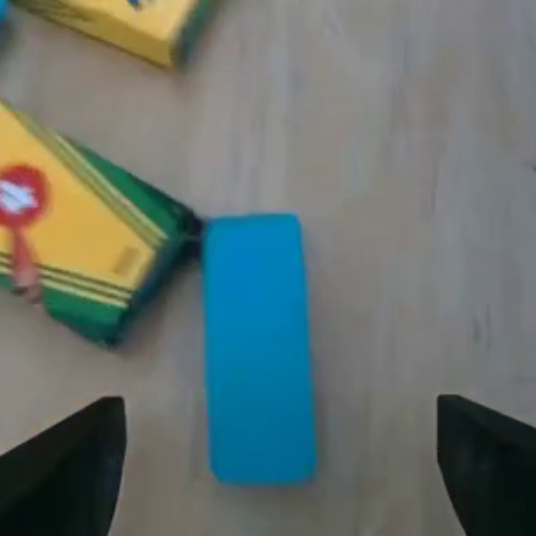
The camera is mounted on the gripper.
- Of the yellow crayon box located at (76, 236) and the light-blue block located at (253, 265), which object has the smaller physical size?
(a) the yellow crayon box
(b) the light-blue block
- (b) the light-blue block
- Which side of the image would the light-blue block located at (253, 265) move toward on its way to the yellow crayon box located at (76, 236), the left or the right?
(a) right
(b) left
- (b) left
